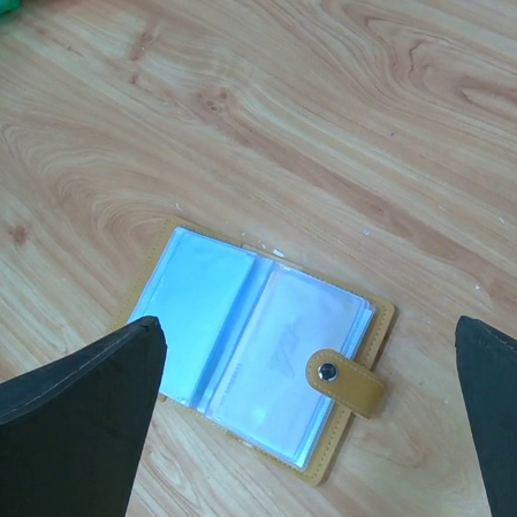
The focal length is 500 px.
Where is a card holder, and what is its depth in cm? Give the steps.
Pixel: (258, 319)
Edge pixels: (216, 423), (294, 265)
Apparent size = √((294 - 216)² + (423 - 265)²) = 176 px
Physical size ≈ 9.7 cm
Depth = focal length × physical size / apparent size = 500 × 9.7 / 176 = 27.6 cm
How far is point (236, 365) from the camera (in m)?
0.275
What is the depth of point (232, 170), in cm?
32.3
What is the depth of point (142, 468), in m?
0.283
